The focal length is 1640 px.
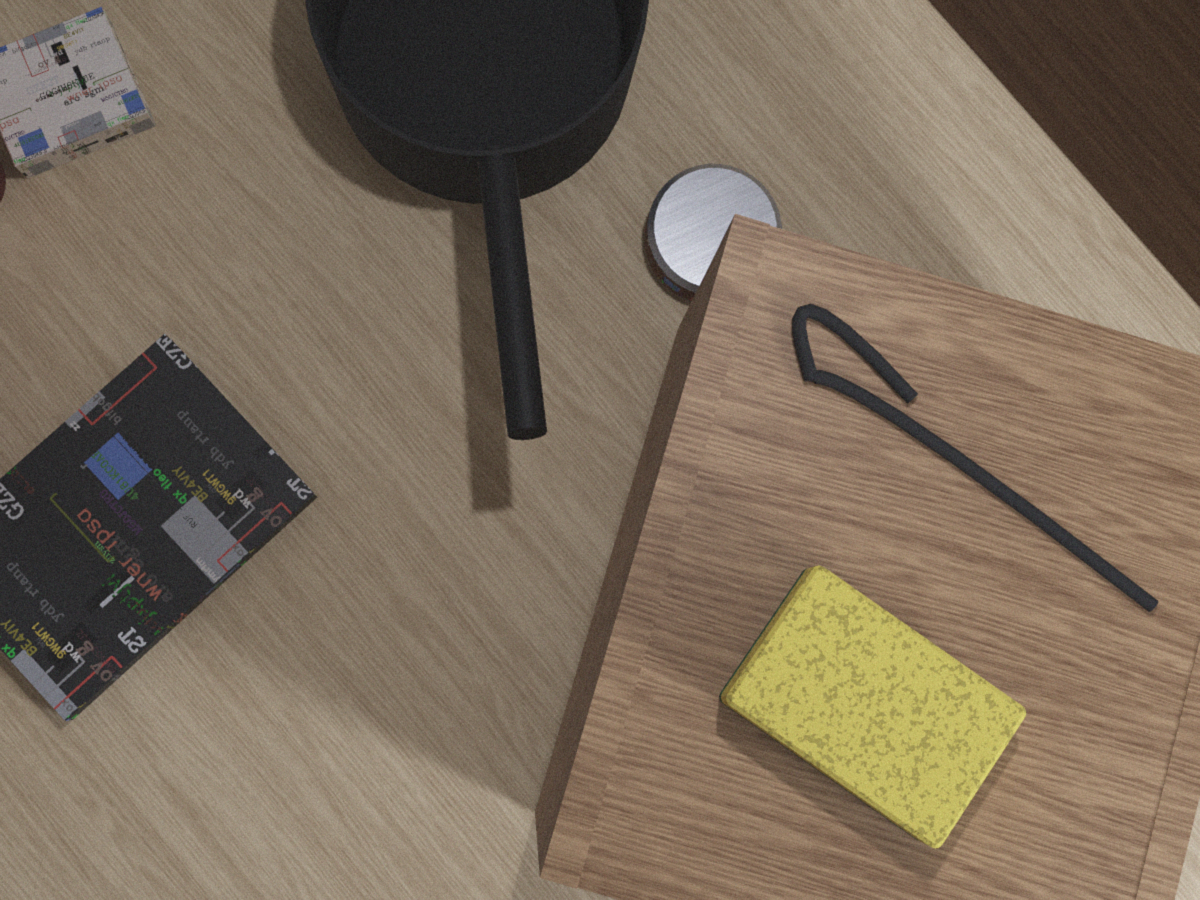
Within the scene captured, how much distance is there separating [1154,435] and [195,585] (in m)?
0.566

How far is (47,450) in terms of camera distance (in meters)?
1.010

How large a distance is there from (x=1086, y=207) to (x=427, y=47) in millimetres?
443

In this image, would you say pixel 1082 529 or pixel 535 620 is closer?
pixel 1082 529

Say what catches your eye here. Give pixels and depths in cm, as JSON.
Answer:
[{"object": "can", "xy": [700, 221], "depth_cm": 102.8}, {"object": "sponge", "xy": [873, 705], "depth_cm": 71.7}]

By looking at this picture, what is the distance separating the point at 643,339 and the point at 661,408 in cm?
12.6

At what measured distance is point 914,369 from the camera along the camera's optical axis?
76.6cm

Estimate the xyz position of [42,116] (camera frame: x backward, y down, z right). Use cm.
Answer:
(-102.4, -20.8, -34.7)

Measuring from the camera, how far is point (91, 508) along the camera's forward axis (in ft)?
3.303

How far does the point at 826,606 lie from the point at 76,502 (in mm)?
509

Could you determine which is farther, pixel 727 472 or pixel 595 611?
pixel 595 611

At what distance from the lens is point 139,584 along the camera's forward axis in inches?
39.48

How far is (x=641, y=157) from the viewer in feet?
3.503

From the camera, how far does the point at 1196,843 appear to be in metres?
1.032

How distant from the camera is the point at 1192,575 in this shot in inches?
29.94

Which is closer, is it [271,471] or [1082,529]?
[1082,529]

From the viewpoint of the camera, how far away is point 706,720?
742 mm

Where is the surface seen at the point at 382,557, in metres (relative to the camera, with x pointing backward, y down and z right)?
(-1.029, 0.067, -0.136)
